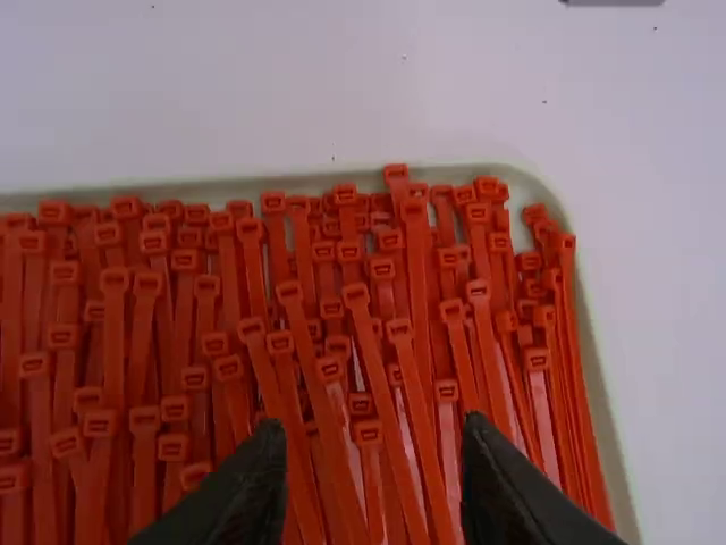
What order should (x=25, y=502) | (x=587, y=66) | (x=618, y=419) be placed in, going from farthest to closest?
1. (x=587, y=66)
2. (x=618, y=419)
3. (x=25, y=502)

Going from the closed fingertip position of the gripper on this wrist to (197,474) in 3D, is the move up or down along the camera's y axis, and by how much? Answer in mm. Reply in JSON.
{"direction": "down", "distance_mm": 29}

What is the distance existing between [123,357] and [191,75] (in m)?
0.12

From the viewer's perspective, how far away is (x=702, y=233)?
209 mm

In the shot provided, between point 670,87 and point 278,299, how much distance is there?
8.92 inches

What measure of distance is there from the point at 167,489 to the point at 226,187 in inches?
4.26

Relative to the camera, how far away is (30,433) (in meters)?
0.14

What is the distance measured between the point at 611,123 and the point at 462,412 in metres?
0.16

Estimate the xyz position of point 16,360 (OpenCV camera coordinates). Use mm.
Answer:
(-119, 28, 146)

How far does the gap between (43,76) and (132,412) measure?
14.4 centimetres

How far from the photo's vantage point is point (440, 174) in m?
0.18

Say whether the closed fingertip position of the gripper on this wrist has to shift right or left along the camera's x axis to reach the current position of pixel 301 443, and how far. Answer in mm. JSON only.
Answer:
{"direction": "left", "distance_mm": 25}

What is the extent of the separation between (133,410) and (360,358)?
0.254ft

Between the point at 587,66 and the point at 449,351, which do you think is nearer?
the point at 449,351

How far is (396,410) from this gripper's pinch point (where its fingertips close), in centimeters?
6.5

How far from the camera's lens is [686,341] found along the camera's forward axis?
19.5 centimetres

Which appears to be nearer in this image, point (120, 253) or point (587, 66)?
point (120, 253)

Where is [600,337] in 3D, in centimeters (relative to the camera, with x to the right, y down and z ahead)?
(9.7, 2.6, 18.8)

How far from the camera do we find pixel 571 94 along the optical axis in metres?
0.22

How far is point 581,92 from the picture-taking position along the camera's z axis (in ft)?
0.72

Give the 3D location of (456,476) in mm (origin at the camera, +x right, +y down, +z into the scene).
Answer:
(30, 70, 156)

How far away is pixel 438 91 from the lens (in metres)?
0.21

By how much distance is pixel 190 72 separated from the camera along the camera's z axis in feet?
0.63

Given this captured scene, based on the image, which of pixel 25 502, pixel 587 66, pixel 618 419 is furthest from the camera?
pixel 587 66

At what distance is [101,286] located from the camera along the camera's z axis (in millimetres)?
151

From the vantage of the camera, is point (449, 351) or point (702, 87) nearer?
point (449, 351)

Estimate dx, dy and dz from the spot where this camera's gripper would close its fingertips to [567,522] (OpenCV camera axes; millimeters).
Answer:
(24, -4, -40)
